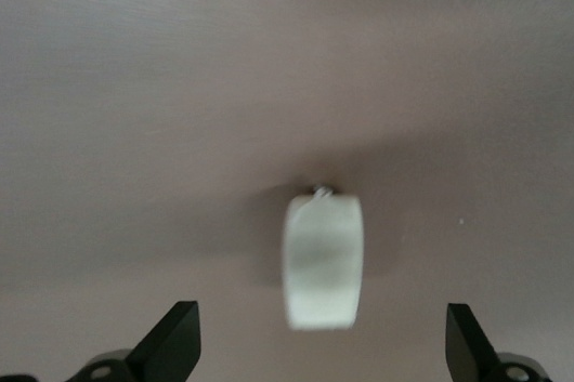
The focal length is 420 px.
The bun length, in millimetres? Number only. 72
need width of the bun
(Unit: millimetres) Number only. 38
